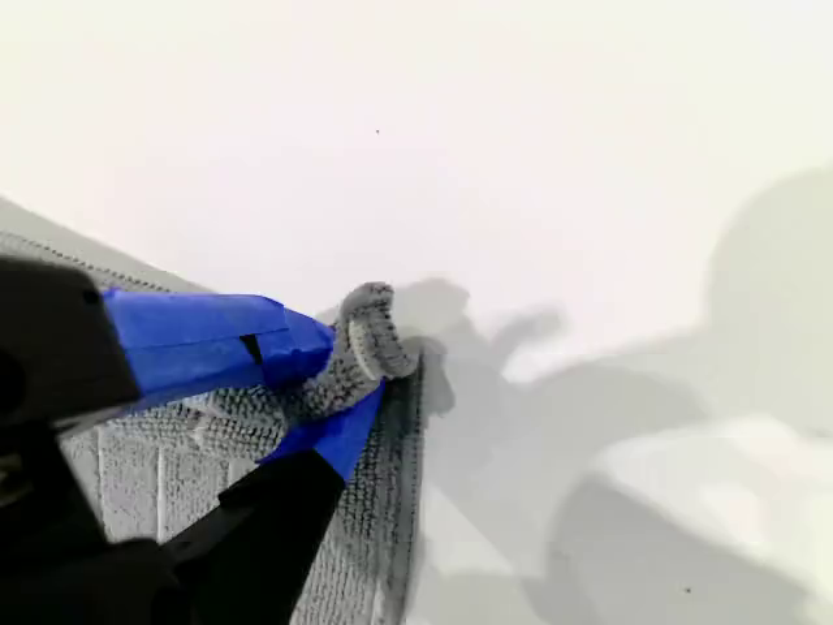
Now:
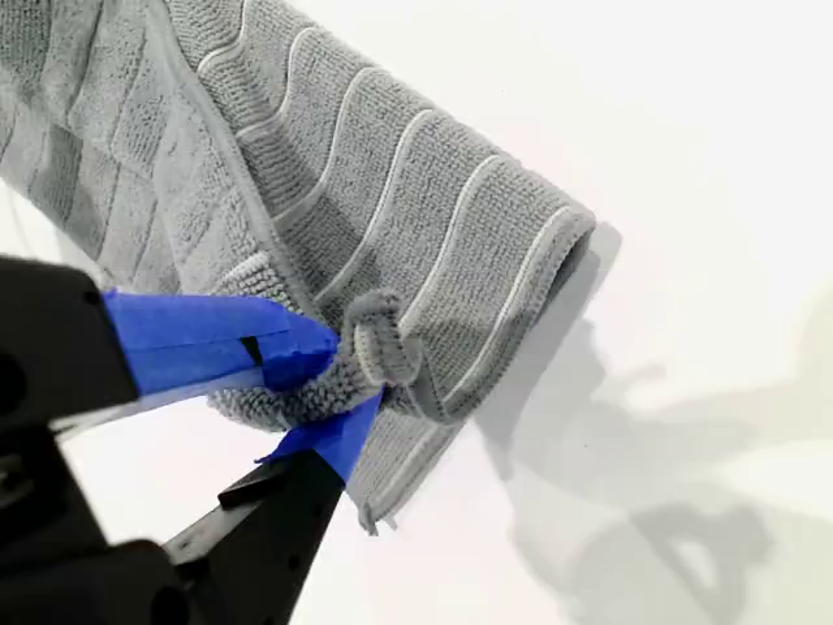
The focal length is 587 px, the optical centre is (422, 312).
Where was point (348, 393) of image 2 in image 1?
moved
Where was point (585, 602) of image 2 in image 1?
out of view
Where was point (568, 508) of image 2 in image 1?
out of view
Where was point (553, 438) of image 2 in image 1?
out of view
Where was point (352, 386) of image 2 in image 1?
moved
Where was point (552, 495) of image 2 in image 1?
out of view
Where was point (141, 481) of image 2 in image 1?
out of view
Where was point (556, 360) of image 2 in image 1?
out of view
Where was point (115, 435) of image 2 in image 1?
out of view
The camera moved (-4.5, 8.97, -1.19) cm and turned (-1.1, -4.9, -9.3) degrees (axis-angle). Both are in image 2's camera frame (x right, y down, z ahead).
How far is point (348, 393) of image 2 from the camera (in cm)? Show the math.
Same point in image 1: it moved, so can't triangulate
Depth by eye ≈ 12.2 cm
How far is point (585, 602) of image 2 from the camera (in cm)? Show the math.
Same point in image 1: out of view, so can't triangulate
Depth by eye ≈ 20.1 cm
